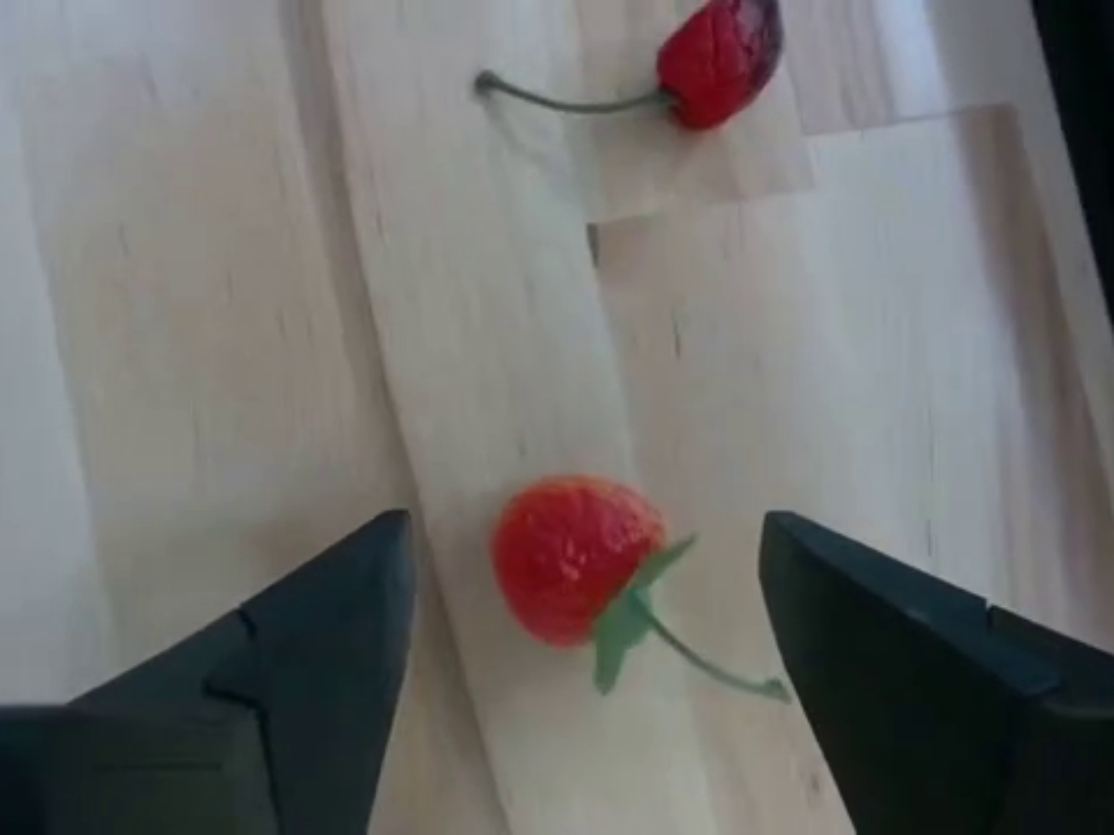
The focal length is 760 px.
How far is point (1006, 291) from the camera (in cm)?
14.1
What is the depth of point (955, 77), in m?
0.143
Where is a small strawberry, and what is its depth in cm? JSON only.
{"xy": [579, 553], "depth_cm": 11.5}
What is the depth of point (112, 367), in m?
0.120
